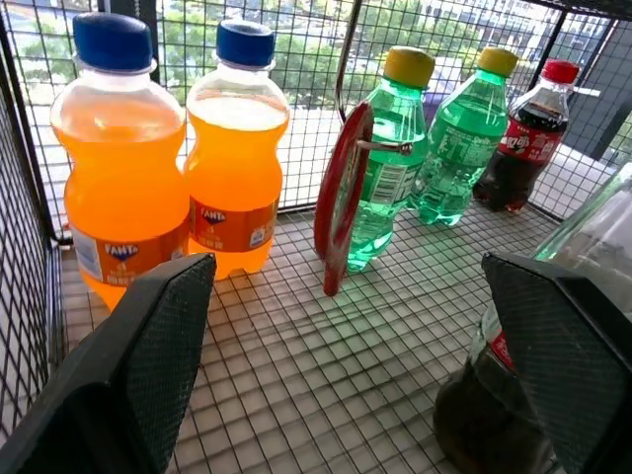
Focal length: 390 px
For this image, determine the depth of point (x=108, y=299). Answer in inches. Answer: 8.9
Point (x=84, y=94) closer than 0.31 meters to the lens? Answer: Yes.
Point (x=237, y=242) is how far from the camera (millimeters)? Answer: 255
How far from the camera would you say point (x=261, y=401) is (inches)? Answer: 8.2
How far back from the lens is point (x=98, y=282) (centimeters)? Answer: 21.7
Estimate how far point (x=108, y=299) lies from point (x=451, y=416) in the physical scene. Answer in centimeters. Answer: 20.2
